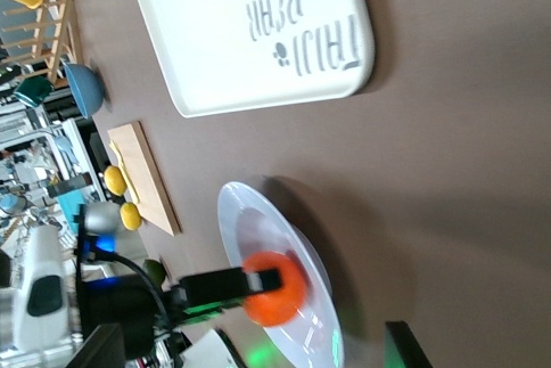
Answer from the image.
the plate at pixel (252, 223) sideways correction - Left by 0.021 metres.
measured fingertip distance to the small round bright orange fruit at pixel (274, 308) - 0.285 metres.
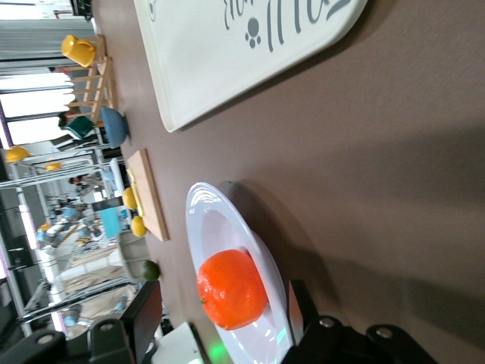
the plate at pixel (217, 229) sideways correction - Left by 0.018 metres.
measured fingertip distance to the orange at pixel (233, 296) - 0.103 metres.
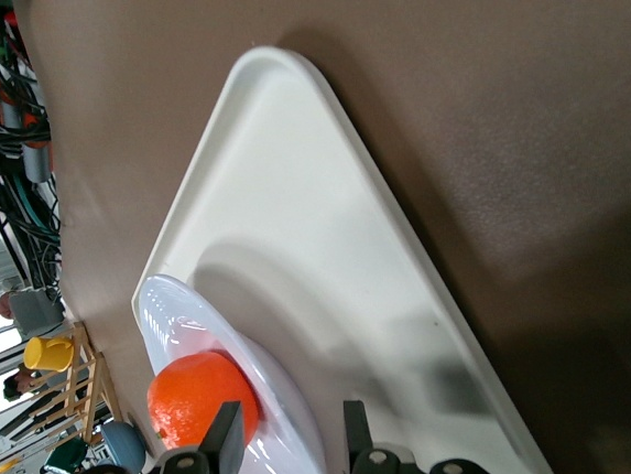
the orange at pixel (188, 391) sideways correction - Left by 0.068 metres.
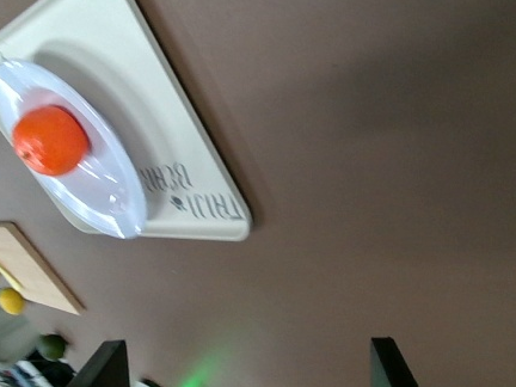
the plate at pixel (102, 191) sideways correction - Left by 0.202 metres.
